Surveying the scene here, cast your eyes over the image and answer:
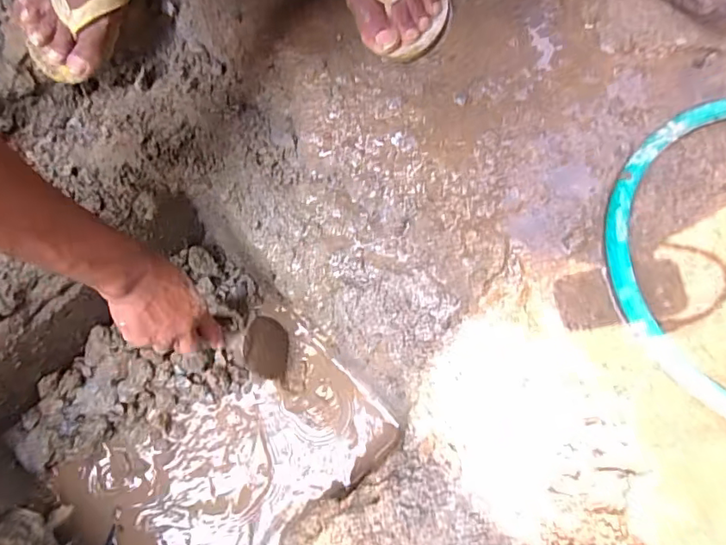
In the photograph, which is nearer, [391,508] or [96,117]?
[391,508]

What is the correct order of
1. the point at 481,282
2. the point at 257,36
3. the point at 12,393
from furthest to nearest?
the point at 12,393 → the point at 257,36 → the point at 481,282

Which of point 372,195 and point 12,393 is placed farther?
point 12,393

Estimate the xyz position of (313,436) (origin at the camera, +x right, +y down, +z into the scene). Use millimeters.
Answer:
(-73, 229, 734)

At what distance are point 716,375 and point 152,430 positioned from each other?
0.646 metres

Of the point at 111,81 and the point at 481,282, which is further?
the point at 111,81

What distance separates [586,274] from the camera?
1.601 feet

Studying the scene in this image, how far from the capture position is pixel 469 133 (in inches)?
20.64

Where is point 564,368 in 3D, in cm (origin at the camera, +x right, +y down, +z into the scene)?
(17.0, 8.3, 47.7)

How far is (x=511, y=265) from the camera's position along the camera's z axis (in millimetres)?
499

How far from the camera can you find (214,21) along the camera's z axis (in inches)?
22.21

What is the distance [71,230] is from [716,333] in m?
0.546

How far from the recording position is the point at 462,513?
0.508m

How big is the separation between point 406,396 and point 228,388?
286 mm

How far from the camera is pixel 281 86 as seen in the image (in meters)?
0.553

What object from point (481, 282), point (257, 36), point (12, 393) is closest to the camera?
point (481, 282)

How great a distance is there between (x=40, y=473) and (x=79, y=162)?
1.411 ft

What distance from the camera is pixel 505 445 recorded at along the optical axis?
0.521 metres

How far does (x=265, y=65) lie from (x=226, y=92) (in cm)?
6.9

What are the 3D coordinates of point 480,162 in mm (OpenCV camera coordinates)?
(107, -104, 518)

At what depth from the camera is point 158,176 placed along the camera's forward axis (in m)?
0.594

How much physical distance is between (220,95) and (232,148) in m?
0.063

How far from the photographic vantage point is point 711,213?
0.508m
